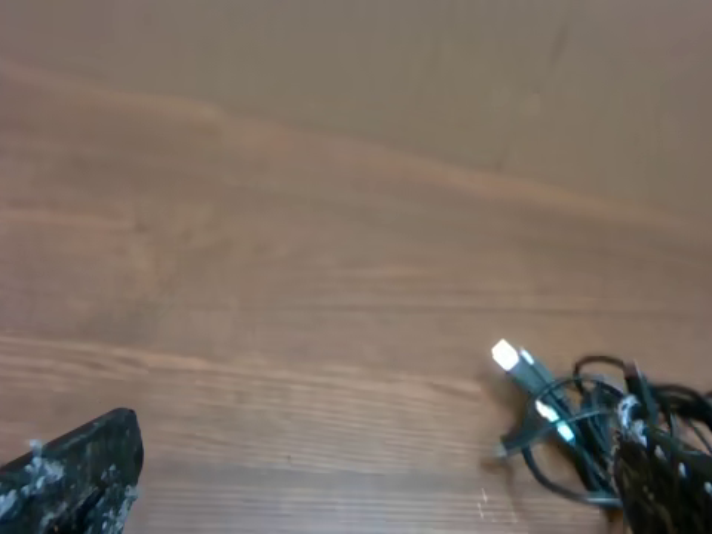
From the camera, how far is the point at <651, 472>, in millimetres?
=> 80 mm.
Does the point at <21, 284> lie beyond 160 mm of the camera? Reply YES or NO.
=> YES.
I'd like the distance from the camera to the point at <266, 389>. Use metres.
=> 0.286 m.
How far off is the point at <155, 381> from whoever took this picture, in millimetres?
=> 273 mm.
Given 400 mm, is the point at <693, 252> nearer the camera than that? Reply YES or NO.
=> NO.
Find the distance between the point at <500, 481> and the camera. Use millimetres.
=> 275 mm.
